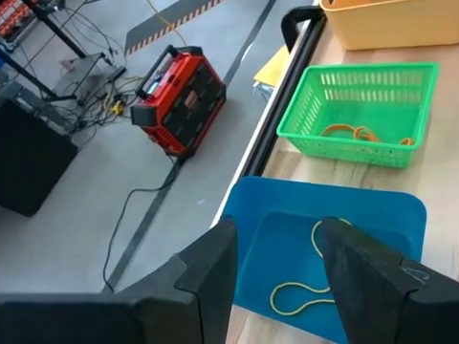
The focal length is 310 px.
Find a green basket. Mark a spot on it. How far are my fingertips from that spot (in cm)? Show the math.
Where the fingertips would meet: at (281, 229), depth ≈ 11.0 cm
Green basket: at (371, 96), depth ≈ 38.4 cm
Ahead = object depth - fingertip depth = 38.4 - 11.0 = 27.4 cm
Right of the fingertips ≈ 13.8 cm
Down from the fingertips ≈ -11.7 cm
Distance = sqrt(ahead^2 + right^2 + down^2) = sqrt(27.4^2 + 13.8^2 + (-11.7)^2) = 32.8 cm
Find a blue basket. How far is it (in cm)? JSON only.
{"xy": [275, 208], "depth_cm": 36.1}
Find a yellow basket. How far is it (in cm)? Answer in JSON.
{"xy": [374, 24], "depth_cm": 39.9}
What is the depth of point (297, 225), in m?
0.348
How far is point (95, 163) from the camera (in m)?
2.152
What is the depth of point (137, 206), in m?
1.744
